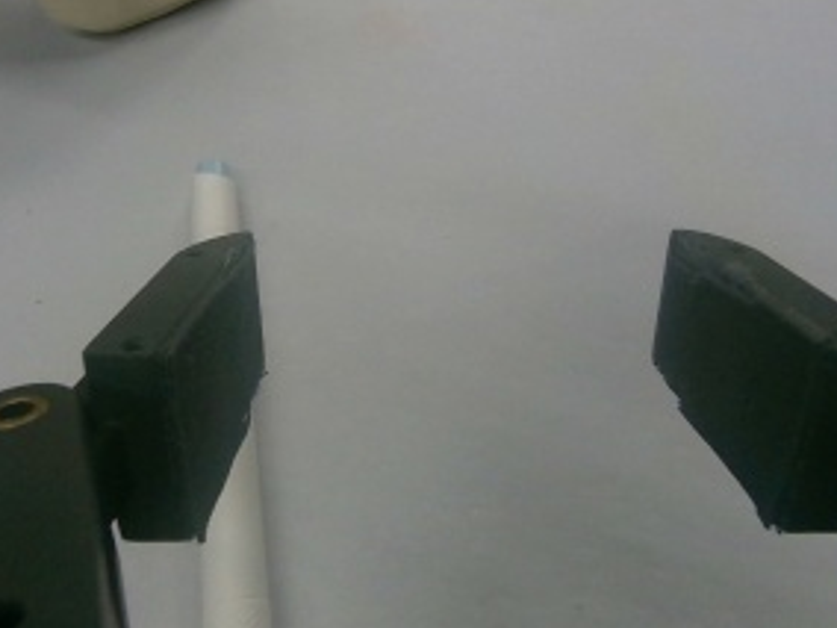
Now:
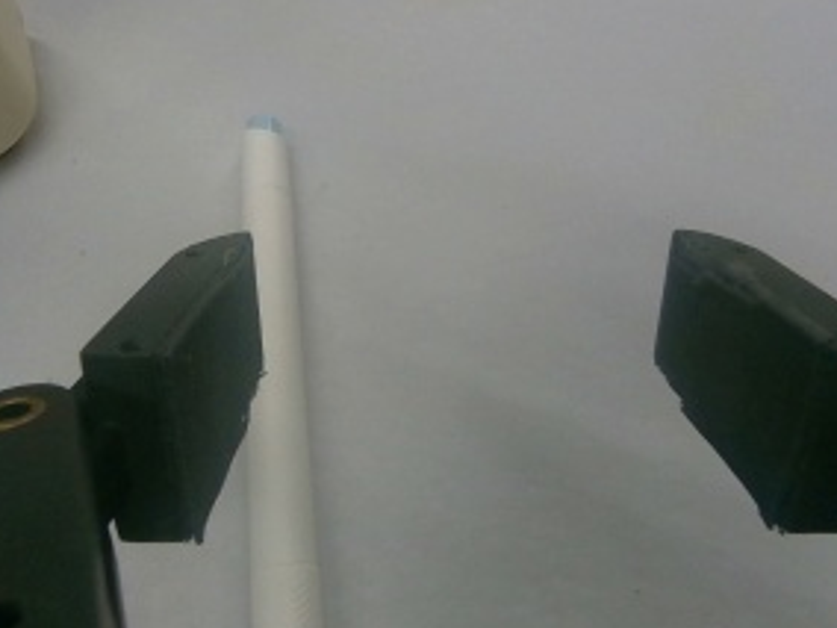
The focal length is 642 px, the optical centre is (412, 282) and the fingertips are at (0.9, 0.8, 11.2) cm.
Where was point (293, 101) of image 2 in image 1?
[239, 147]
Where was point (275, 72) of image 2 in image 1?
[223, 117]
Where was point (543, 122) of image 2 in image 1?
[496, 149]
